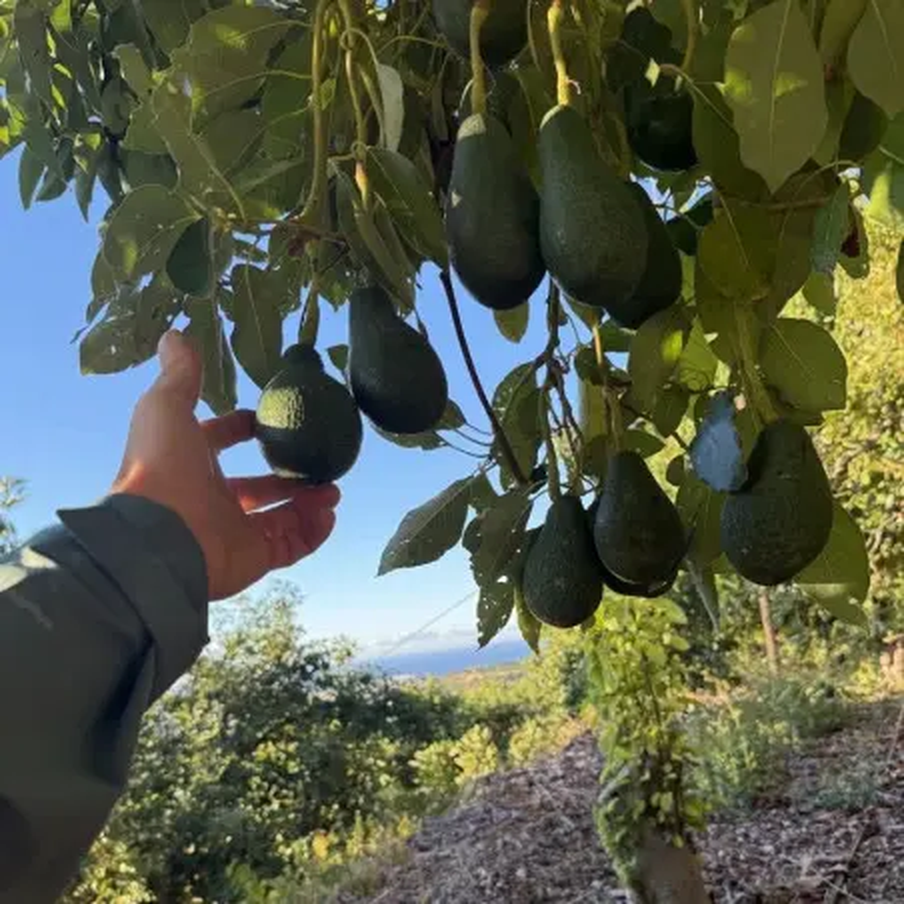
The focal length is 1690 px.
In three-dimensional space, how far apart are the green leaf at (519, 419) and the sleeve cuff at (151, 573)?
(A) 25.5 cm (B) 42.0 cm
B
Find the distance between the avocado at (587, 217) and the thin twig at (477, 381).
(A) 28.4 cm (B) 41.4 cm
A
Could you figure out which of the thin twig at (477, 381) and the avocado at (587, 217) is farther away?
(A) the avocado (B) the thin twig
B
Depth estimate for the sleeve cuff at (151, 573), please.
(A) 37.2 cm (B) 163.1 cm (C) 99.6 cm (D) 60.9 cm
C
How much distance separates the camera from the green leaf at (519, 419)?
(A) 229.6 cm (B) 133.4 cm
B
is the camera less than 210 cm away from the spot at pixel (605, 107)
(A) Yes (B) No
A
Which one is more distant from the lens: the spot at pixel (71, 737) or the spot at pixel (823, 369)?
(A) the spot at pixel (823, 369) (B) the spot at pixel (71, 737)
A
